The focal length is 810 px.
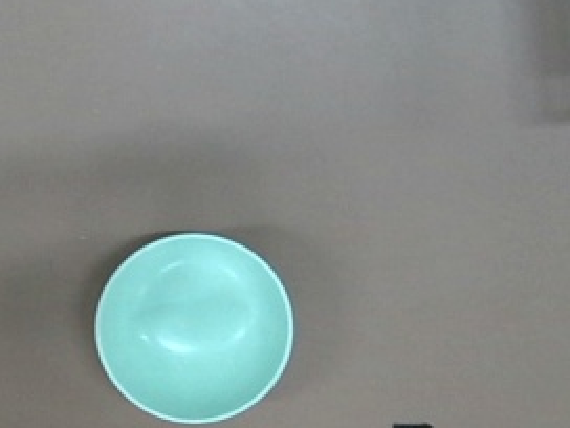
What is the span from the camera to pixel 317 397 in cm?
62.8

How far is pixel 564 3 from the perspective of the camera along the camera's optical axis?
583 mm

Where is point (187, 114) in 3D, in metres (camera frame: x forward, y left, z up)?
(0.574, 0.070, 0.071)

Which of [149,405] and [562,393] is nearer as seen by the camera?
[149,405]

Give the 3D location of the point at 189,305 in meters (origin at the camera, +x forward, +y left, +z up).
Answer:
(0.597, 0.071, -0.066)

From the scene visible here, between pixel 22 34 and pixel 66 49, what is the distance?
0.033 metres

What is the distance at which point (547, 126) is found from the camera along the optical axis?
0.600 meters

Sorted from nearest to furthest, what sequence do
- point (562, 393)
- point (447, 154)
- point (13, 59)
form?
point (13, 59)
point (447, 154)
point (562, 393)

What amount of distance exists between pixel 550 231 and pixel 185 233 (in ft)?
0.876

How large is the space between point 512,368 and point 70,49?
1.320 ft

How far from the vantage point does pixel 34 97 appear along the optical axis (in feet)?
1.838

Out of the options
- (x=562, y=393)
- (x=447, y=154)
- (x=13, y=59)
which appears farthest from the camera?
(x=562, y=393)

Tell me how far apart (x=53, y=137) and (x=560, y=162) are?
0.367 m

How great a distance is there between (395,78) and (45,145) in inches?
10.04

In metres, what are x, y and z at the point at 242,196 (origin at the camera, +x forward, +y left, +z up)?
(0.591, 0.032, 0.014)

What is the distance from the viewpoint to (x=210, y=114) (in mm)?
576

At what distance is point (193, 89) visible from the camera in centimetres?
57.0

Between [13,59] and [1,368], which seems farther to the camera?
[1,368]

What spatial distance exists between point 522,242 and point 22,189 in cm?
36.8

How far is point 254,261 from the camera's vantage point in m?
0.574

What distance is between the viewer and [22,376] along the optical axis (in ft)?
1.974

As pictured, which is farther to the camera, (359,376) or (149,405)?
(359,376)

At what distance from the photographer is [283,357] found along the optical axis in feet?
1.888
